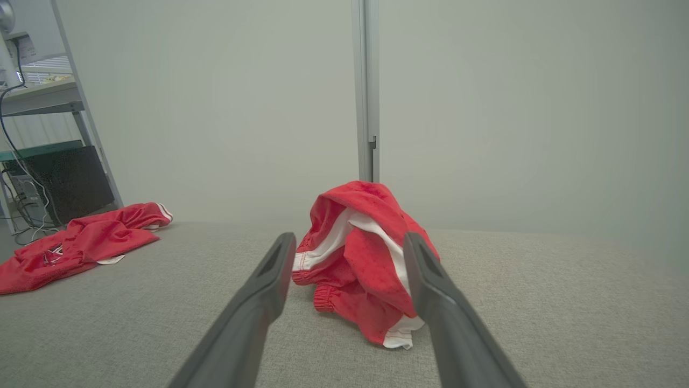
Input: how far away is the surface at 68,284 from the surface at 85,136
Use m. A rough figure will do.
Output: About 2.14 meters.
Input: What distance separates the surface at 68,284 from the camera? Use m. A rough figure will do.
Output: About 0.37 meters.
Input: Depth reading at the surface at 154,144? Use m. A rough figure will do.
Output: About 0.92 meters.
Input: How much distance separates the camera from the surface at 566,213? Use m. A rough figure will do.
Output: About 0.67 meters.
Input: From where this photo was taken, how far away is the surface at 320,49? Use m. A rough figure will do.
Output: About 0.70 meters.
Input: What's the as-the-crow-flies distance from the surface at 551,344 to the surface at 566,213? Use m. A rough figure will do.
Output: About 0.59 meters.
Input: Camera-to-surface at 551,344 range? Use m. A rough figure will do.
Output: About 0.24 meters.
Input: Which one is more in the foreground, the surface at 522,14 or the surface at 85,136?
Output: The surface at 522,14.
